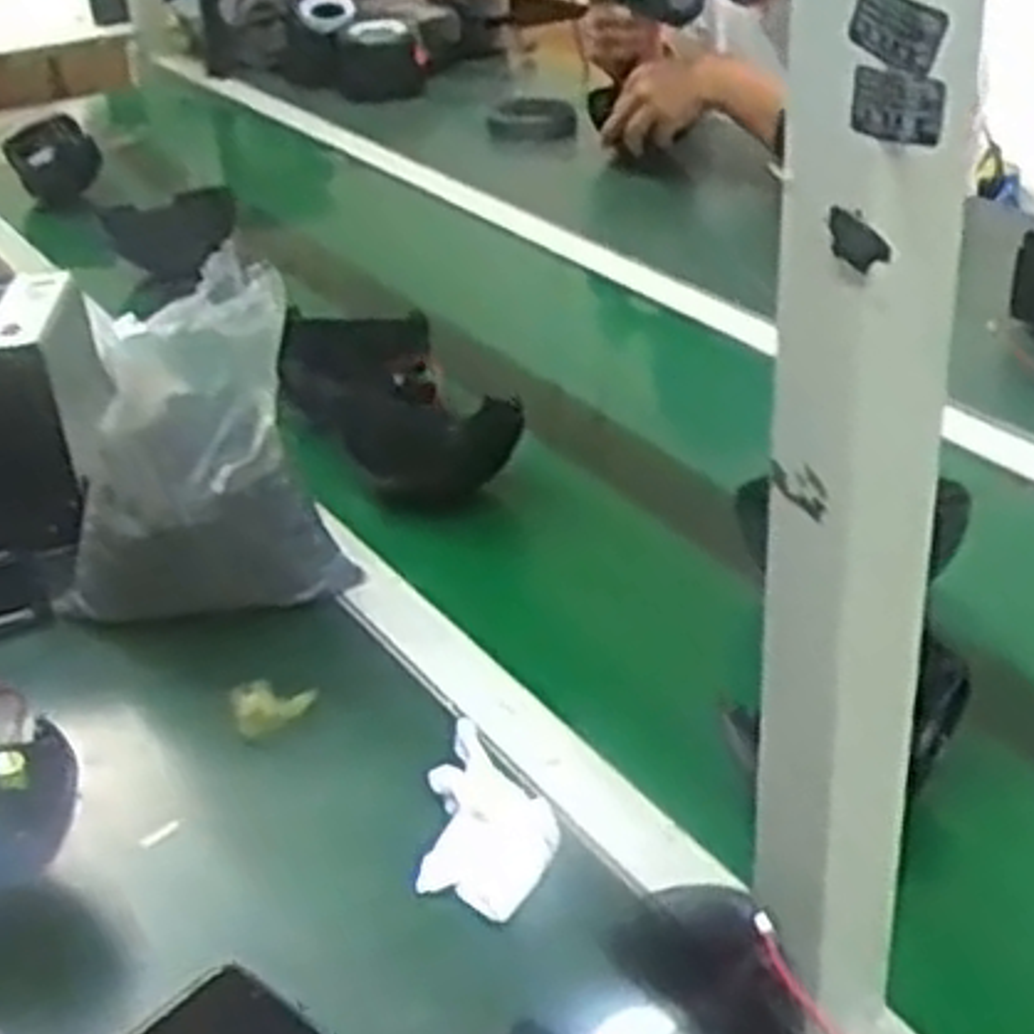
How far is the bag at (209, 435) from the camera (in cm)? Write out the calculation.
Edge pixels: (225, 247), (225, 611)
Actual span ≈ 21.7 cm
Span in pixels = 611 - 247 = 364 px
Focal length ≈ 1470 px
Depth = focal length * actual span / span in pixels = 1470 * 21.7 / 364 = 87.6 cm
